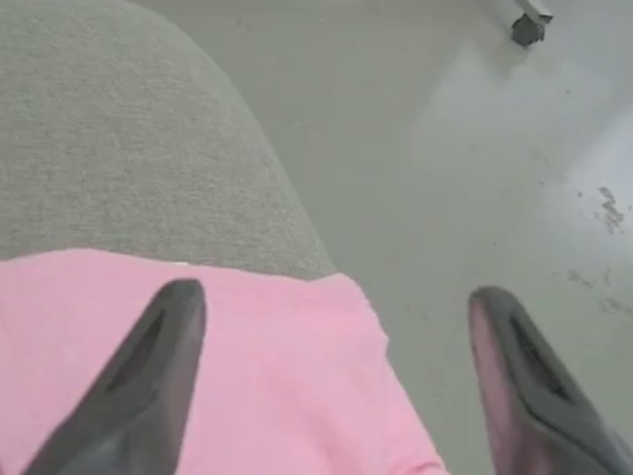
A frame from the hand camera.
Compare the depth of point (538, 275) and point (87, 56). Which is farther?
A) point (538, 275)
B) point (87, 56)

A)

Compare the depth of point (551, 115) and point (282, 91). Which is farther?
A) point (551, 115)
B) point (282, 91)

A)

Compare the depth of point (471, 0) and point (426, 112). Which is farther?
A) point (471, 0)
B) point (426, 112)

A)

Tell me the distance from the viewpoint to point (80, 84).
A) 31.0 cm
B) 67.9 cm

A)

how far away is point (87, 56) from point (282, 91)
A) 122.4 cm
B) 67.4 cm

B)

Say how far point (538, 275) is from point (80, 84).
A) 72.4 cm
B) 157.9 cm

A)

